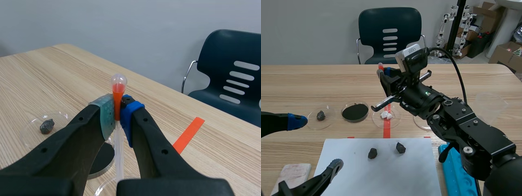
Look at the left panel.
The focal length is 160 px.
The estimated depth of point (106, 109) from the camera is 10.7 centimeters.
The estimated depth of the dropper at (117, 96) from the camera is 11.6 centimeters.
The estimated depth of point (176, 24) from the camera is 81.1 centimeters.
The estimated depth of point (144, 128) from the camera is 8.1 centimeters.
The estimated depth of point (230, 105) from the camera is 86.0 centimeters.
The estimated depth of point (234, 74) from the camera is 79.6 centimeters.
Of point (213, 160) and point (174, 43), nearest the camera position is point (213, 160).
